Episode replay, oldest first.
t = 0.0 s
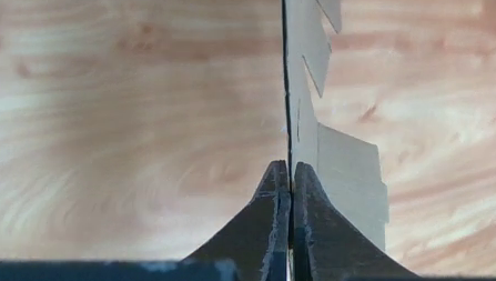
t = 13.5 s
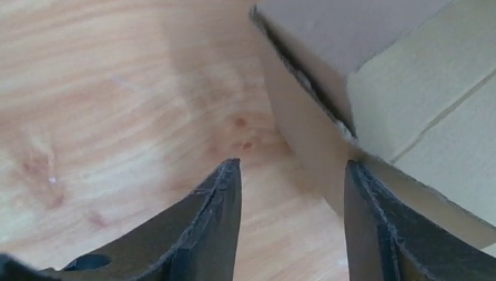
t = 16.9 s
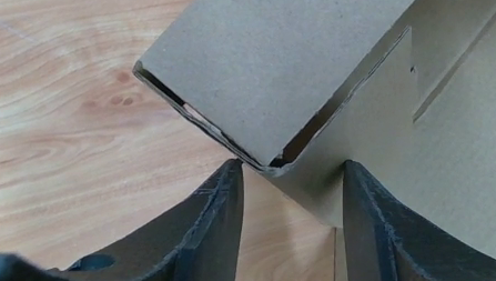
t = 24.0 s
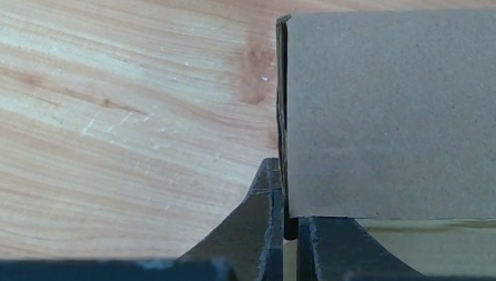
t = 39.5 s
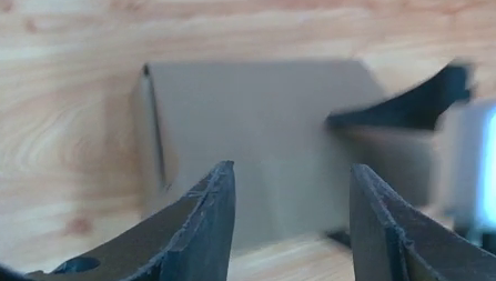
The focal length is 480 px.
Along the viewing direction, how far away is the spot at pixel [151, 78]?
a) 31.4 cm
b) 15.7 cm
a
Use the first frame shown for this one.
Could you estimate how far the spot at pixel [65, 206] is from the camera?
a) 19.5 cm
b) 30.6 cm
b
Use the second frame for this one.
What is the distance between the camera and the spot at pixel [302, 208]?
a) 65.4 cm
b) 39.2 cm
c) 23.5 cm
c
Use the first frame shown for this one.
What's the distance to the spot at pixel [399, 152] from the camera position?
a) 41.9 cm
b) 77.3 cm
a
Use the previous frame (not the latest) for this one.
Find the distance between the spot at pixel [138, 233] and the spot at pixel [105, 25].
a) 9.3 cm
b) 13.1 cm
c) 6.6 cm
a
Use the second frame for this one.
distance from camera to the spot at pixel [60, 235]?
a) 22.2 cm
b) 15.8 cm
a
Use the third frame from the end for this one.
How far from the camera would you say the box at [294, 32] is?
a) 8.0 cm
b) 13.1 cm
b
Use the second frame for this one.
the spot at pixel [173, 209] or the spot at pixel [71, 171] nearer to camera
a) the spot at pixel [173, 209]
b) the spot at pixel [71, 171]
a
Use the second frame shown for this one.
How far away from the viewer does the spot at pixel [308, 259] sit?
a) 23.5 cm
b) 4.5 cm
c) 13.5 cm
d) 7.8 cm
a
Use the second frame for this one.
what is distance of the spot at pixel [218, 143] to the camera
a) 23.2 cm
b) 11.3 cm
a
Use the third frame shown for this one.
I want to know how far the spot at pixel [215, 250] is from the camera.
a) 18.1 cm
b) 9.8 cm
b
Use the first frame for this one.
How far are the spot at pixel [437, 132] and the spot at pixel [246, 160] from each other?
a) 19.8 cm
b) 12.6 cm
a
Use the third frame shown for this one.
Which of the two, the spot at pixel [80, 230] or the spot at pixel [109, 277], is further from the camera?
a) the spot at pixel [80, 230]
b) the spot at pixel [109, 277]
a
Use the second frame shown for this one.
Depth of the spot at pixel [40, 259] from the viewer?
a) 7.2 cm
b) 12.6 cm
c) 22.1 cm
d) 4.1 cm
c
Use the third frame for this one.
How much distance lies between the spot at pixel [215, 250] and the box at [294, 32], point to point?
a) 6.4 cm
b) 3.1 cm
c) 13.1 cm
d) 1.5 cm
a
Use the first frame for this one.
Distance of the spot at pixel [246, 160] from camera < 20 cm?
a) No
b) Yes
a
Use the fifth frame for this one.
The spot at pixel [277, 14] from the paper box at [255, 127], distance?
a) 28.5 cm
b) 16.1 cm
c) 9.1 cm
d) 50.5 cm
b
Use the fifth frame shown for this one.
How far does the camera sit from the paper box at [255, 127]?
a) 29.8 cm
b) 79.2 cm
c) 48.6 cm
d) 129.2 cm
a
